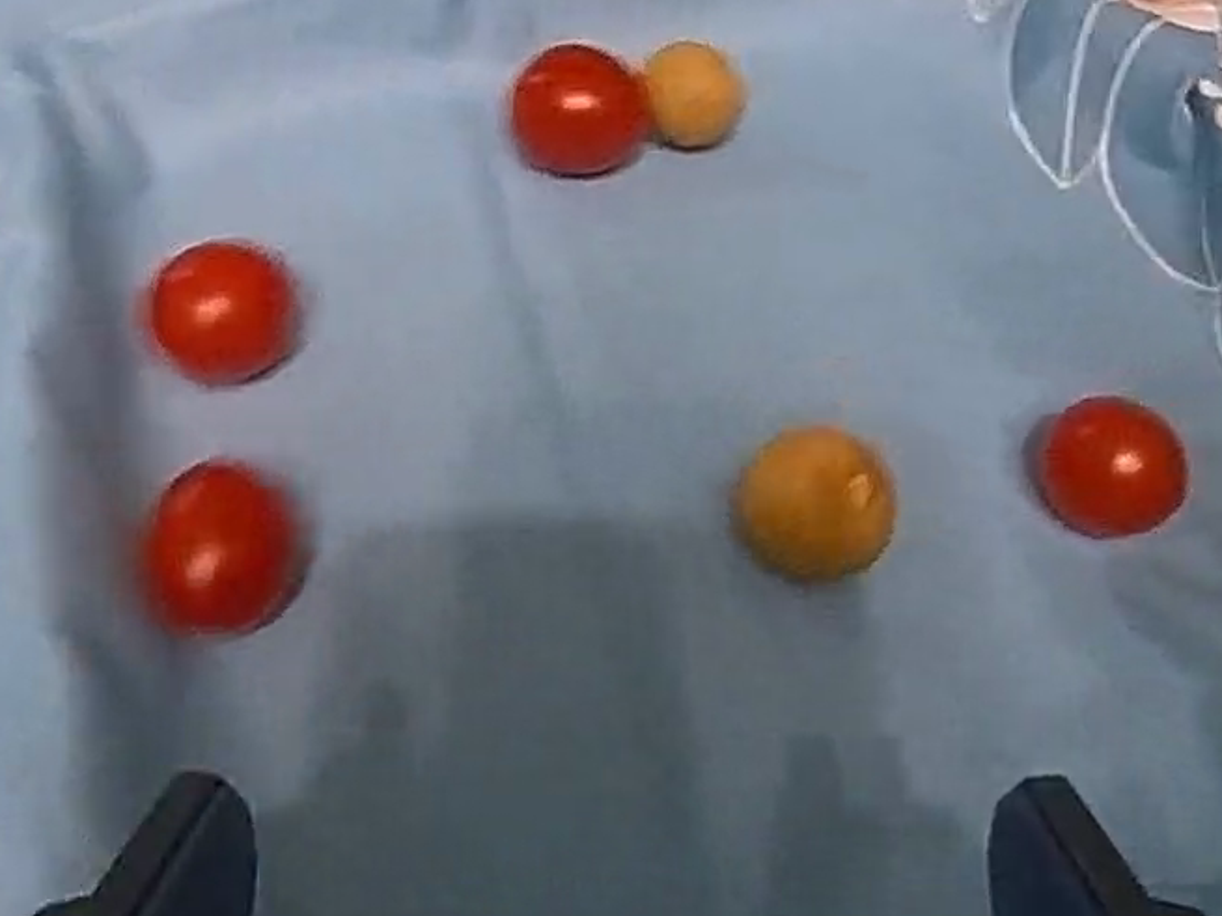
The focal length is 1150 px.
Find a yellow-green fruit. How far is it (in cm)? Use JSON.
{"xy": [814, 506], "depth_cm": 18.8}
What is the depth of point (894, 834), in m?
0.17
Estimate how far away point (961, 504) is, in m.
0.21
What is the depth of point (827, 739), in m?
0.18
